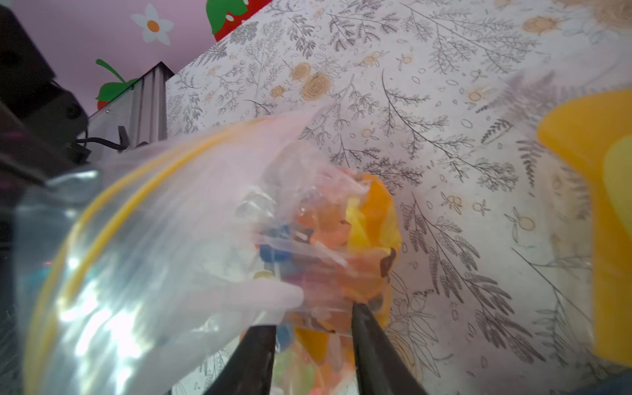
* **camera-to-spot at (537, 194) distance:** 15.0 cm.
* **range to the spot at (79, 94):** 45.8 cm.
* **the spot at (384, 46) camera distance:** 25.2 cm.
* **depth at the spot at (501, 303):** 13.6 cm.
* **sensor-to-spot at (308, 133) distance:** 24.5 cm.
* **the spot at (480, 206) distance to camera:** 15.9 cm.
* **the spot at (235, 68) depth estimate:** 35.3 cm.
